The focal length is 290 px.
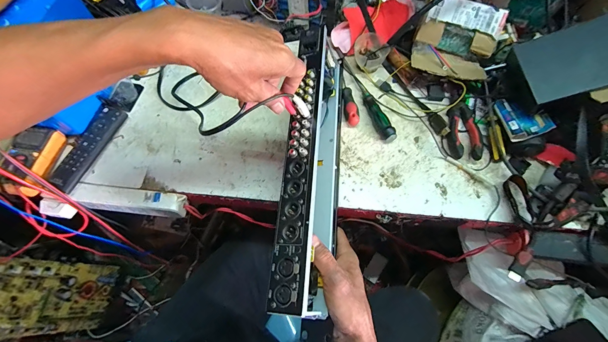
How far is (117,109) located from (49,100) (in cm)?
29.4

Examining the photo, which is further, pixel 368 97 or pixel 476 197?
pixel 368 97

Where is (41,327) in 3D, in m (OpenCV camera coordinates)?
(-0.564, 0.336, 0.616)

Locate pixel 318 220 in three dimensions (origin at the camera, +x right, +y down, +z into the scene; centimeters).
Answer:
(2.1, 7.2, 41.6)

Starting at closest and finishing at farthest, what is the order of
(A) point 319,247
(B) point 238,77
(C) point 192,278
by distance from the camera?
(B) point 238,77, (A) point 319,247, (C) point 192,278

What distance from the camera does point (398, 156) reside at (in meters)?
0.48

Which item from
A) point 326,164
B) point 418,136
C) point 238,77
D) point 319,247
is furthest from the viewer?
point 418,136

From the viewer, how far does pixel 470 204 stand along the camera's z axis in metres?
0.44

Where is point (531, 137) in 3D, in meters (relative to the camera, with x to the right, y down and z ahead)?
(0.349, -0.051, 0.440)

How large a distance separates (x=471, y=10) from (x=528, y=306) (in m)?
0.50

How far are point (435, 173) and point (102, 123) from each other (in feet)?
1.87

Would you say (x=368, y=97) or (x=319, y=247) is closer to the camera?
(x=319, y=247)

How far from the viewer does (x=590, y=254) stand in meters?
0.41

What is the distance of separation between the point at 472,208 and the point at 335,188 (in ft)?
0.70

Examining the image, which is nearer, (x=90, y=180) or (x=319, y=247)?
(x=319, y=247)

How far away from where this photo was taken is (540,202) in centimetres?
42.9

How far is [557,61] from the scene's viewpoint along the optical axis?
41.9 centimetres

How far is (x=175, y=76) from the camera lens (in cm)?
56.4

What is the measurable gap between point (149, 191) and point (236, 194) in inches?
5.55

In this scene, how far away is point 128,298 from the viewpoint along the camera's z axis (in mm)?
786

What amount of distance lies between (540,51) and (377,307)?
1.735ft

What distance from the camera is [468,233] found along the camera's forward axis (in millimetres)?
510

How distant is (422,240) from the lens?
2.352ft
